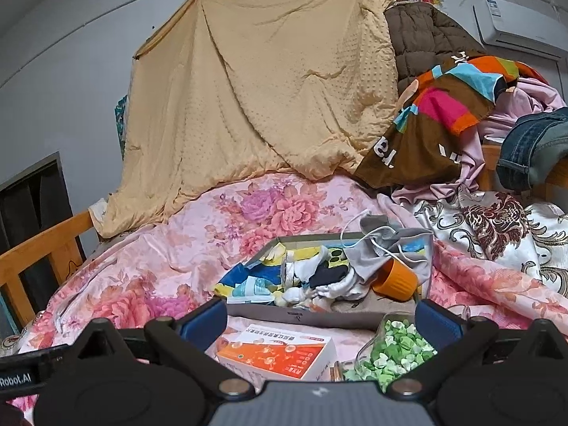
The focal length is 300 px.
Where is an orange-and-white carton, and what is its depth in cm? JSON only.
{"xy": [277, 357], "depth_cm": 29.9}
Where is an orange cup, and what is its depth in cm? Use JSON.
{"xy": [394, 281], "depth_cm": 32.8}
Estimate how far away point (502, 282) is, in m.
0.311
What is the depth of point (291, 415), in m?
0.047
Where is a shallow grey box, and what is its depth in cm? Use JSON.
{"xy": [317, 316], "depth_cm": 37.4}
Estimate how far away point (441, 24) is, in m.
0.832
